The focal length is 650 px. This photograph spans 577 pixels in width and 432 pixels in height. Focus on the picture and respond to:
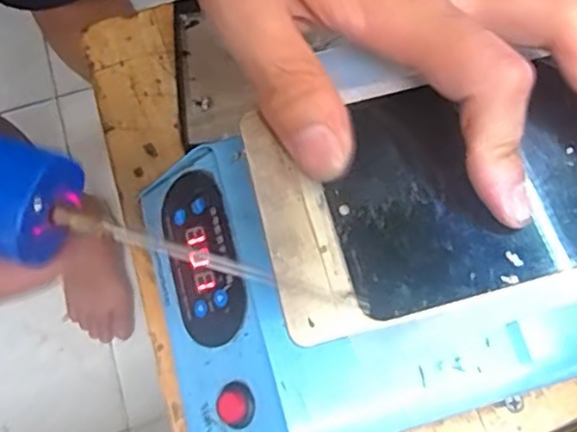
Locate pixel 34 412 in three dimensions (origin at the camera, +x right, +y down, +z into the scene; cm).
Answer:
(-37.1, 28.7, 97.6)

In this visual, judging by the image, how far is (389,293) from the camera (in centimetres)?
19.4

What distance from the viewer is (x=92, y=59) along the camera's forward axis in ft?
1.25

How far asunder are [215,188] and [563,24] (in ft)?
0.49

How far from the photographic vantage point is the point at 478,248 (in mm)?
199

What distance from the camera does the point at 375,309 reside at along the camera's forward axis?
193 mm

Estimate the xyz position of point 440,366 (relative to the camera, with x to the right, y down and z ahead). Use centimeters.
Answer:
(5.5, 5.4, 23.8)

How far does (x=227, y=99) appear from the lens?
368mm

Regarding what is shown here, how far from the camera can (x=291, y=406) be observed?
236 mm

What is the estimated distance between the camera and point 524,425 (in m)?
0.31

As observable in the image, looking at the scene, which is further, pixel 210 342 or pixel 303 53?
pixel 210 342

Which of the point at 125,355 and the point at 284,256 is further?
the point at 125,355

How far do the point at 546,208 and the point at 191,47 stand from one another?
0.25m

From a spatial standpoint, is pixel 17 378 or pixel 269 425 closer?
pixel 269 425

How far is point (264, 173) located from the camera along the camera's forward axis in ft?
0.69

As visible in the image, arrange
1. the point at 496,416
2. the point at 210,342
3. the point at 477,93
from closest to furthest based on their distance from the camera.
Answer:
the point at 477,93 < the point at 210,342 < the point at 496,416

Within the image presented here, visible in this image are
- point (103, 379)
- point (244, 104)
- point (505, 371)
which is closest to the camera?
point (505, 371)

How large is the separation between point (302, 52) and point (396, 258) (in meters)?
0.07

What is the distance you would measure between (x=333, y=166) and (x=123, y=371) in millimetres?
867

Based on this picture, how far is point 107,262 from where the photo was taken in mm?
1020

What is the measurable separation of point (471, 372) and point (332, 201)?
3.45 inches

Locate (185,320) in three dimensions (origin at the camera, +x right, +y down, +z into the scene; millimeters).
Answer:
(-43, 44, 279)

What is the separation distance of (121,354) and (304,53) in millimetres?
876
